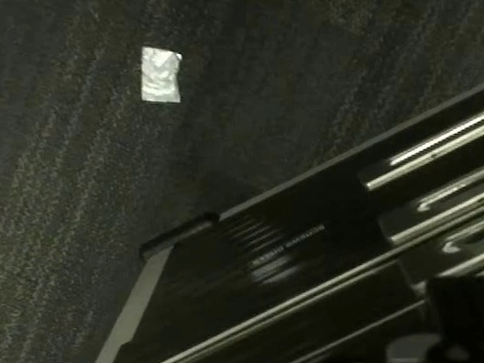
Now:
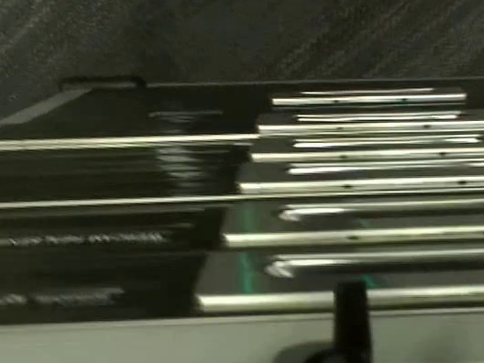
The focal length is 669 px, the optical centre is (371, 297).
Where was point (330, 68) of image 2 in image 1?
[382, 108]
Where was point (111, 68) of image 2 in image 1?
[173, 208]
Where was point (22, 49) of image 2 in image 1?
[85, 229]
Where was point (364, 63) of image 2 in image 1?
[415, 87]
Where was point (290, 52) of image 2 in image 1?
[336, 112]
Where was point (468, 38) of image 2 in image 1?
out of view
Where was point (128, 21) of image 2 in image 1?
[170, 157]
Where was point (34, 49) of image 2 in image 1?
[96, 224]
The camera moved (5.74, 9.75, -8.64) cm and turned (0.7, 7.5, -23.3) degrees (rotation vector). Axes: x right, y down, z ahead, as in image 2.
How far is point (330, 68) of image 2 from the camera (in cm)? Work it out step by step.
In image 1: (382, 108)
Lens distortion: small
With the camera's turn undone = (382, 108) rotated by (-0.7, -7.5, 23.3) degrees = (369, 119)
Disparity in y = 119 − 68 = 51 px
Pixels from centre = 119 − 297 = -178 px
Depth = (focal length × move down − pixels from centre × move ahead) / disparity = (669 × 9.75 − (-178) × (-8.64)) / 51 = (6522.75 − 1537.92) / 51 = 4984.83 / 51 = 97.7 cm
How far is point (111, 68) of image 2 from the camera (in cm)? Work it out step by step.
In image 1: (173, 208)
Lens distortion: small
With the camera's turn undone = (173, 208) rotated by (-0.7, -7.5, 23.3) degrees = (130, 120)
Disparity in y = 120 − 68 = 52 px
Pixels from centre = 120 − 297 = -177 px
Depth = (focal length × move down − pixels from centre × move ahead) / disparity = (669 × 9.75 − (-177) × (-8.64)) / 52 = (6522.75 − 1529.28) / 52 = 4993.47 / 52 = 96.0 cm
